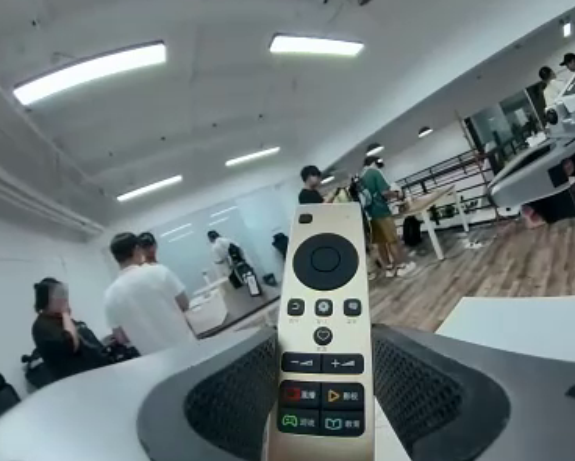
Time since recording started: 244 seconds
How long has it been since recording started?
244 seconds
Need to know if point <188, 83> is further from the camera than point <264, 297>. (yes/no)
Yes
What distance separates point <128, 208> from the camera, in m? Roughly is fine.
4.9 metres
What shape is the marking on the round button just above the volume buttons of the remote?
Heart
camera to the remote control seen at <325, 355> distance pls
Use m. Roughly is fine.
0.1 metres
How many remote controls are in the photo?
Just one
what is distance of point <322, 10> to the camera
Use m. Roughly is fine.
2.3 metres
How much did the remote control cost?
The photo doesn't show what the remote cost, so I can't tell.
